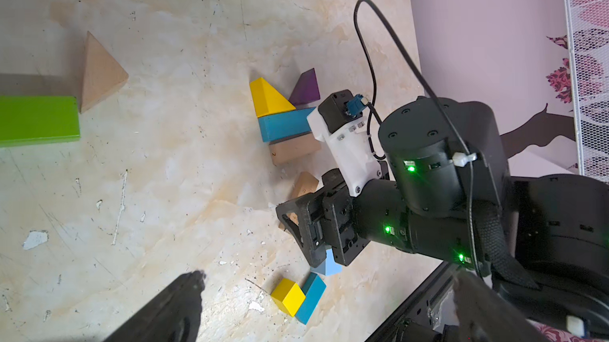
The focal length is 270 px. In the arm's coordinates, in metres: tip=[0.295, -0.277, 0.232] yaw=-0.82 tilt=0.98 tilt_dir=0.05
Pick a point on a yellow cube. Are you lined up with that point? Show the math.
Yellow cube: pixel (286, 294)
Going straight down, the gripper lands at: (161, 234)
Error right in the image: about 0.130 m
Error up in the image: about -0.070 m
Image right, in the arm's axes = (cos(yaw), sin(yaw)) = (cos(-0.82), sin(-0.82)) = (0.682, -0.731)
Image up, in the arm's axes = (-sin(yaw), cos(yaw)) = (0.731, 0.682)
Move = error right * image right + error up * image up = 0.130 * (0.682, -0.731) + (-0.070) * (0.731, 0.682) = (0.037, -0.143) m
New position = tip + move = (0.295, -0.277) + (0.037, -0.143) = (0.332, -0.420) m
Length of the move = sqrt(0.037^2 + (-0.143)^2) = 0.148 m
Lined up (within 0.02 m)? 0.148 >= 0.02, so no
